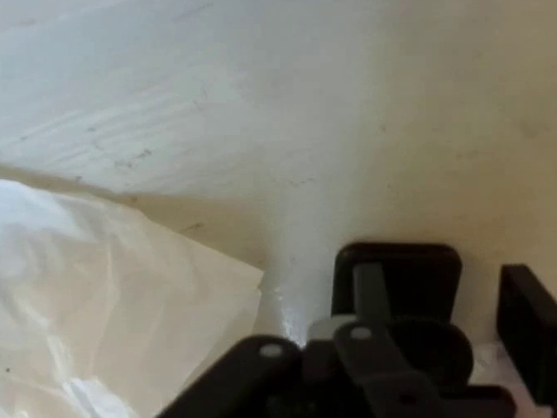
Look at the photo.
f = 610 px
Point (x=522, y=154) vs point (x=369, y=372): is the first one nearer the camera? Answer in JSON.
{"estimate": false}
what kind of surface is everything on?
it's a pale, off-white surface with some scuffs and marks.
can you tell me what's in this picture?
a dark gripper reaches in from the bottom near a black object with rounded corners, with a crumpled, thin white sheet or bag on the left and another dark object at the right edge.
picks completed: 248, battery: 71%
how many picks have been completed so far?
248 picks
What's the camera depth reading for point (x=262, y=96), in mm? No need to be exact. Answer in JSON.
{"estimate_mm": 189}
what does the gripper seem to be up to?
it seems to be reaching for or handling a black object, though the exact task isn't clear.
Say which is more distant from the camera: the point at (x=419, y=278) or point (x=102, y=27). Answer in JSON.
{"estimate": "point at (x=419, y=278)"}
